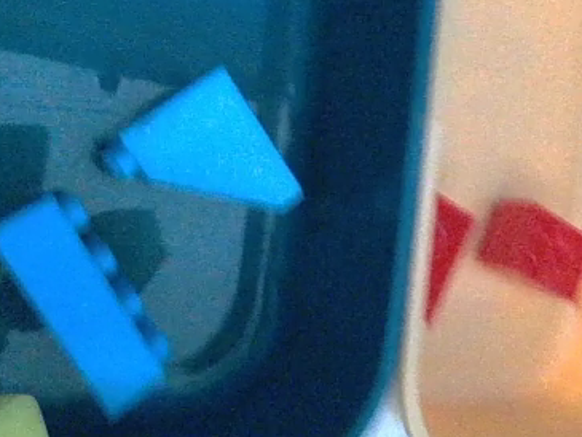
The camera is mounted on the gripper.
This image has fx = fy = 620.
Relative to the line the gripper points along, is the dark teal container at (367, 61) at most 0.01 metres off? no
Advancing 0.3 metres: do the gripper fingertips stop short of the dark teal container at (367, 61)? no
